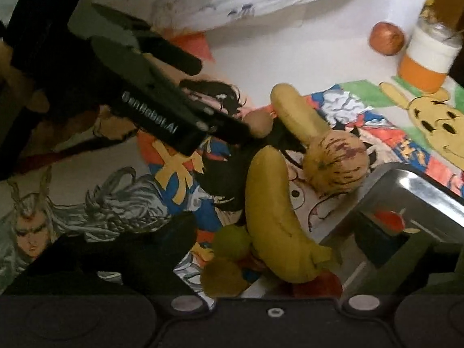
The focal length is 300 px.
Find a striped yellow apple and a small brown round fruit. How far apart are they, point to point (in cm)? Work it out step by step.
Striped yellow apple: at (335, 164), depth ≈ 22.8 cm
Small brown round fruit: at (258, 123), depth ≈ 27.7 cm
Gap across the image ≈ 7.0 cm
Depth gap = 27.7 − 22.8 = 4.9 cm
Total distance = √(gap across the image² + depth gap²) = √(7.0² + 4.9²) = 8.5 cm
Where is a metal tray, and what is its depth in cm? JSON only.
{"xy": [435, 200], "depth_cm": 26.3}
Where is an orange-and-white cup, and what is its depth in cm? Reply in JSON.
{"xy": [431, 58], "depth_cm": 40.9}
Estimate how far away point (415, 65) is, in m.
0.433
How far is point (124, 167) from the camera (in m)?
0.223
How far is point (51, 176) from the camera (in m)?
0.198
